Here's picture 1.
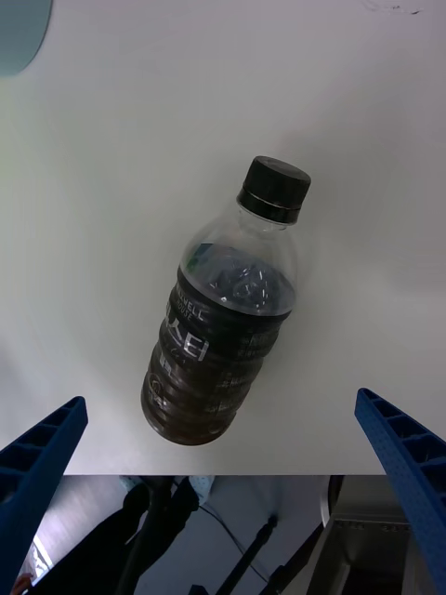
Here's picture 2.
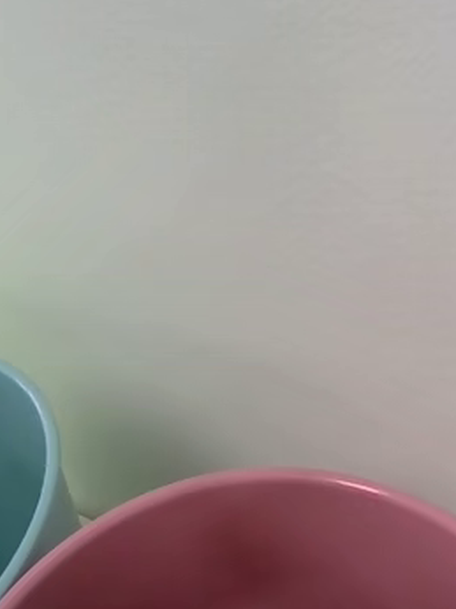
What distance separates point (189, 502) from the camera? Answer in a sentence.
The camera depth at point (189, 502) is 22.7 cm.
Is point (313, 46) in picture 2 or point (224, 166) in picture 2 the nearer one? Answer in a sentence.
Of point (313, 46) in picture 2 and point (224, 166) in picture 2, the one in front from the camera's view is point (313, 46) in picture 2.
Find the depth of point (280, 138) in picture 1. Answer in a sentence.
The camera sees point (280, 138) in picture 1 at a depth of 20.5 cm.
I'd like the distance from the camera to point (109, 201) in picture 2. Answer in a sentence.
The distance from the camera to point (109, 201) in picture 2 comes out to 32.2 cm.
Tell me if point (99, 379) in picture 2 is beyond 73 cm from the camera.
no
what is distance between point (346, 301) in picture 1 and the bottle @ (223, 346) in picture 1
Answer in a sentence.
The vector from point (346, 301) in picture 1 to the bottle @ (223, 346) in picture 1 has a length of 8.0 cm.
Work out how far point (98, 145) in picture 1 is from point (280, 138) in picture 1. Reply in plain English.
Straight-line distance, point (98, 145) in picture 1 to point (280, 138) in picture 1: 15.0 cm.
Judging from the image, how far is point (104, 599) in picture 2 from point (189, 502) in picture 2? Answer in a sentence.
The estimated distance from point (189, 502) in picture 2 to point (104, 599) in picture 2 is 4.1 cm.
